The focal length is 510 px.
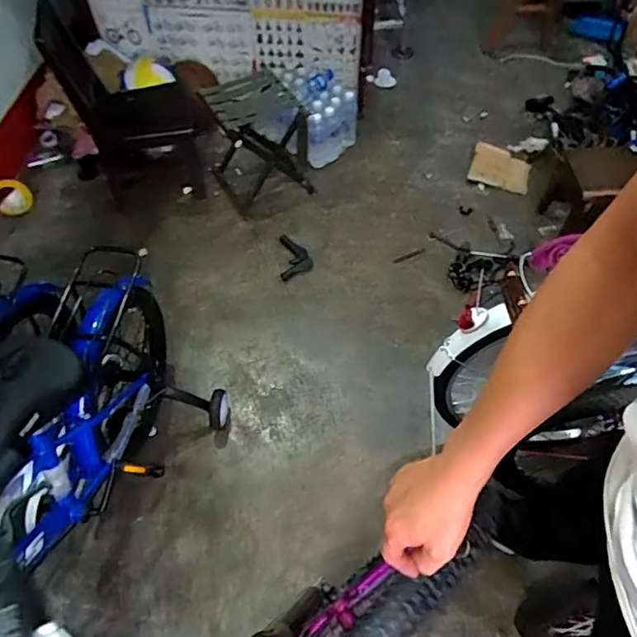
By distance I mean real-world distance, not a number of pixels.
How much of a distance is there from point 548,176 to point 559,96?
1.815 feet

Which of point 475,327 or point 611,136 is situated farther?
point 611,136

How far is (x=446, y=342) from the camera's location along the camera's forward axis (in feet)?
3.53

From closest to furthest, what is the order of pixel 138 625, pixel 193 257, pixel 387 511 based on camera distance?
pixel 387 511
pixel 138 625
pixel 193 257

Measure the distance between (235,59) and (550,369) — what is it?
196.5 centimetres

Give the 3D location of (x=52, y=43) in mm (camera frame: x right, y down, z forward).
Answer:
(-764, -790, 1465)

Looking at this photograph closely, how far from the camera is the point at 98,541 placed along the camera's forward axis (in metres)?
1.25

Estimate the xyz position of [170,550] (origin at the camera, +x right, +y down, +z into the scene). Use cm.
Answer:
(-36.1, 56.6, 124.5)

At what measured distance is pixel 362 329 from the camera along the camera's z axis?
1.63 meters

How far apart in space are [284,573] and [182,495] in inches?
12.79

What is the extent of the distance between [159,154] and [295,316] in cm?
79.6

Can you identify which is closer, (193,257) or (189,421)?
(189,421)

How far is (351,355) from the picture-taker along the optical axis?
156.5 centimetres

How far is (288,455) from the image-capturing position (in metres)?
1.39

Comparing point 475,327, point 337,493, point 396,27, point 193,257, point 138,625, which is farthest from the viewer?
point 396,27

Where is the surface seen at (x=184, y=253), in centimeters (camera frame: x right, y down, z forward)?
(-45.3, -21.9, 172.6)

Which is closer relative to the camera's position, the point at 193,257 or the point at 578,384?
the point at 578,384

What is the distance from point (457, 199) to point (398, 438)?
966 mm

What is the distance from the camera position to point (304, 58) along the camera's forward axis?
2.03 meters

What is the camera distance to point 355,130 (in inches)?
80.81

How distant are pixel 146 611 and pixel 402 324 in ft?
3.38

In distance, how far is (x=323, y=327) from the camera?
5.353ft

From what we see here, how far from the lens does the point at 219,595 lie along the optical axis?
1.20 metres
